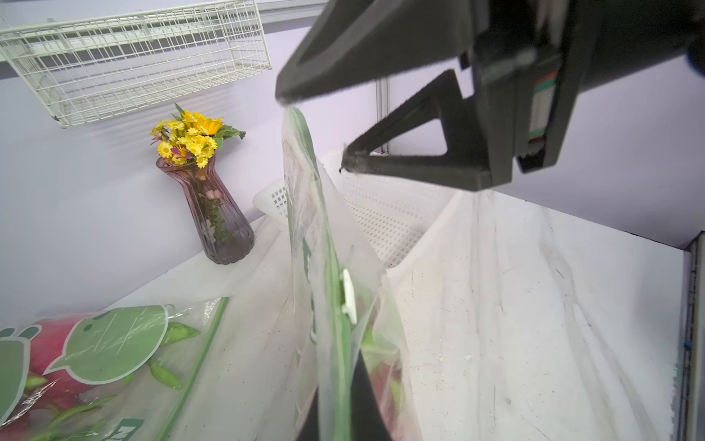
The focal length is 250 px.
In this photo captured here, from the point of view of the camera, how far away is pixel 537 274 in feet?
1.39

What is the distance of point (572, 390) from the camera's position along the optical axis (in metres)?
0.30

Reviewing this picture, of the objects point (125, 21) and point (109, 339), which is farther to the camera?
point (125, 21)

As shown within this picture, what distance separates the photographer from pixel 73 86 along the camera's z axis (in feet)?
1.18

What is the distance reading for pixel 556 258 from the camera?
1.456 feet

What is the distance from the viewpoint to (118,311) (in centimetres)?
35.1

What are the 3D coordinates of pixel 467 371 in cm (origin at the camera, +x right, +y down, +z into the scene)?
(15.9, 19.0, 32.5)

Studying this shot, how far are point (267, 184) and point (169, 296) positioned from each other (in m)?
0.31

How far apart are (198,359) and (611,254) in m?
0.70

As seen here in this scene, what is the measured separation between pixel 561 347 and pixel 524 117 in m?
0.39

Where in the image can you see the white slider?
(348, 298)

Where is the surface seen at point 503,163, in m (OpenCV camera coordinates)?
(0.066, -0.021, 0.105)

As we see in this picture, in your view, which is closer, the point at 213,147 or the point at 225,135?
the point at 213,147

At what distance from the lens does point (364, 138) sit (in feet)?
0.50

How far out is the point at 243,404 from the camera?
32.6 centimetres

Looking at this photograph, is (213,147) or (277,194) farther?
(277,194)

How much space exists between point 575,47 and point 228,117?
579 mm

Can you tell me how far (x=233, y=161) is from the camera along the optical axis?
566 mm
